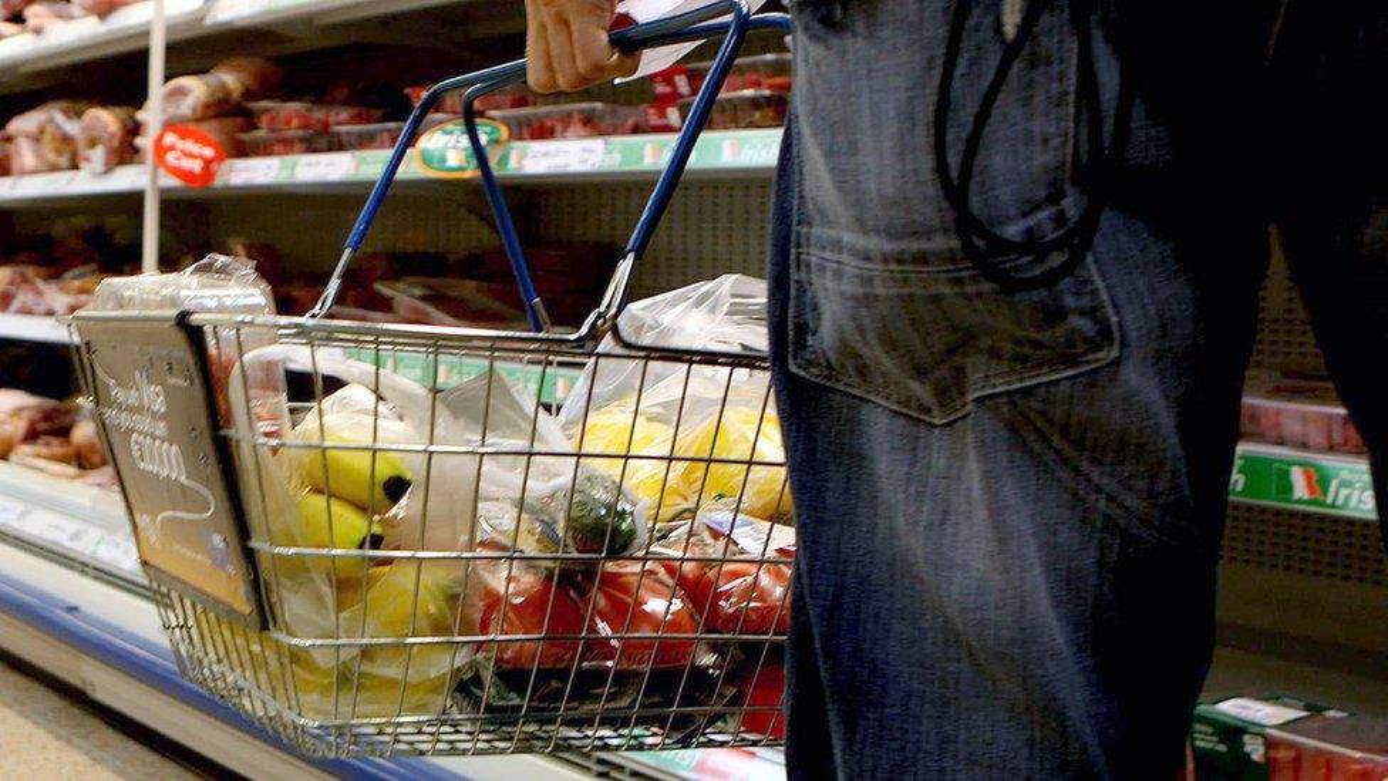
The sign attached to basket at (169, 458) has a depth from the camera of 1.079 meters.
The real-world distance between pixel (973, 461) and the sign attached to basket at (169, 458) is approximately 0.493 meters.
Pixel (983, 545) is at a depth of 0.825 meters.
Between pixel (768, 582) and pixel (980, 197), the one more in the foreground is pixel (980, 197).
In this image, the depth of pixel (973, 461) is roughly 0.826 meters.
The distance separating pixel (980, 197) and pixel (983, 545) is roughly 0.152 meters.
